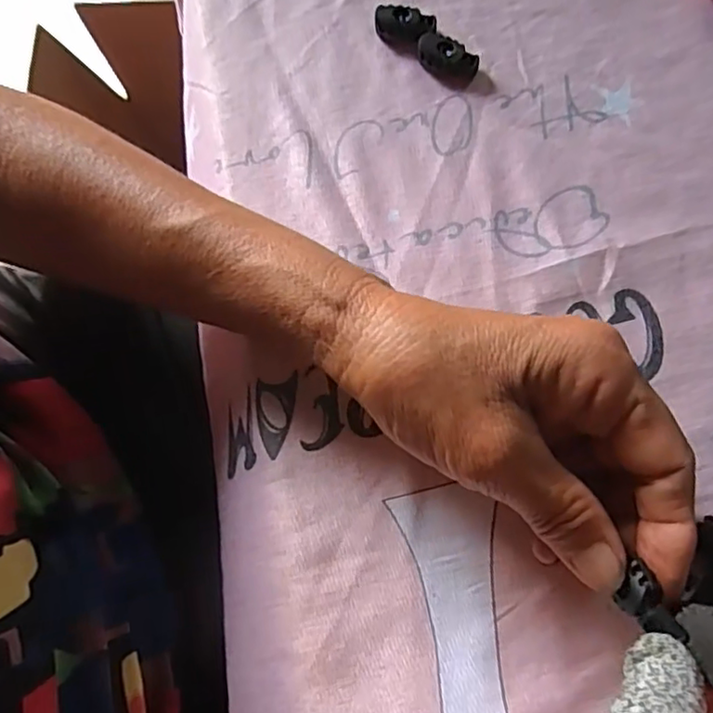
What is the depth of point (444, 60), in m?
0.284
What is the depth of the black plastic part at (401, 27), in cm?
29.1
